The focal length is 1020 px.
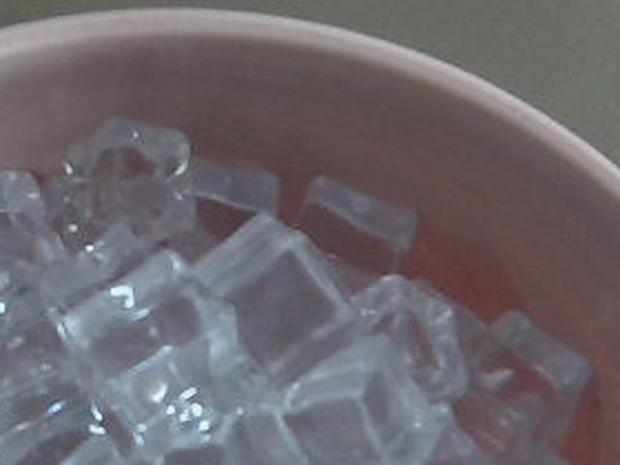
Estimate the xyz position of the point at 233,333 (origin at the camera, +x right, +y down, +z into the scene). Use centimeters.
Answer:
(-1.3, 1.7, 17.2)

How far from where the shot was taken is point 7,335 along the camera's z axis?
0.175 meters

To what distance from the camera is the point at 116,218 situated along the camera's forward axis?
183 mm

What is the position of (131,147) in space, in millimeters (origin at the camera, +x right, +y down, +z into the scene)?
(-32, -16, 185)

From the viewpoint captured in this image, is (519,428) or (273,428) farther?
(519,428)

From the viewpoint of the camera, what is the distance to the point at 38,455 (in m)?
0.175

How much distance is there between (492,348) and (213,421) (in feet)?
0.205

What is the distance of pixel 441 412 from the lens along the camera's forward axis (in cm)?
18.8

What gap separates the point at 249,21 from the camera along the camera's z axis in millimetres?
143

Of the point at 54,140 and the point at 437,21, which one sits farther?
the point at 437,21

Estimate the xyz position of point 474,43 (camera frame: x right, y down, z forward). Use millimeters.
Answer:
(39, -45, 250)

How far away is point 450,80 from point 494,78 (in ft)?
0.352

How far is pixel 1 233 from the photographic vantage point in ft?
0.599

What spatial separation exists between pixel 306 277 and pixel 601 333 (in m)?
0.055

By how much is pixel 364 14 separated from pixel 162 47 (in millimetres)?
107

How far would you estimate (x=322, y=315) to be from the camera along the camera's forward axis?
178 mm

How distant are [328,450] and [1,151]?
0.255ft

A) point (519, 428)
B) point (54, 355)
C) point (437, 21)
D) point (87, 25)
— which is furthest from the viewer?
point (437, 21)

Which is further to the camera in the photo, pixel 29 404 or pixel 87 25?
pixel 29 404

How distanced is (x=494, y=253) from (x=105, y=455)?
0.266 feet

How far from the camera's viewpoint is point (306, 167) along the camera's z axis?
199 millimetres

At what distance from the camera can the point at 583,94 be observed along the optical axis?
25.4 cm

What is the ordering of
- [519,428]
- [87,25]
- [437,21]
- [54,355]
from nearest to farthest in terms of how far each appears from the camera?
1. [87,25]
2. [54,355]
3. [519,428]
4. [437,21]
